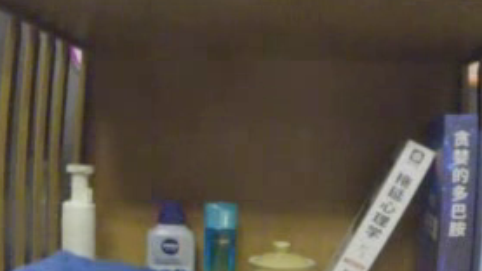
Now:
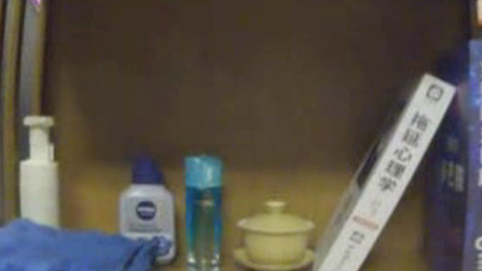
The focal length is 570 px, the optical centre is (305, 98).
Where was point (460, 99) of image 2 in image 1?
[437, 163]
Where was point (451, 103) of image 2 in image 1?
[430, 165]
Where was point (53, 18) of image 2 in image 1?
[91, 77]
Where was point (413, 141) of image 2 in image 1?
[397, 197]
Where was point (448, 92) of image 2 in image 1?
[428, 156]
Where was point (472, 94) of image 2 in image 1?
[446, 159]
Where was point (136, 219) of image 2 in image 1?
[161, 254]
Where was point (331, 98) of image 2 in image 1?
[335, 151]
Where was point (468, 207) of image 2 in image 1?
[440, 253]
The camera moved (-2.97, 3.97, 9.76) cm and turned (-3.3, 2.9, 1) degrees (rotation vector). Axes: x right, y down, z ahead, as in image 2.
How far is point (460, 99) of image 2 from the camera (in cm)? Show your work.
Match in image 1: (437, 163)
Lens distortion: too large to triangulate
Depth by eye ≈ 50.6 cm
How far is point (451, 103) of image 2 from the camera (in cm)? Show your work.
Match in image 1: (430, 165)
Lens distortion: too large to triangulate
Depth by eye ≈ 53.7 cm
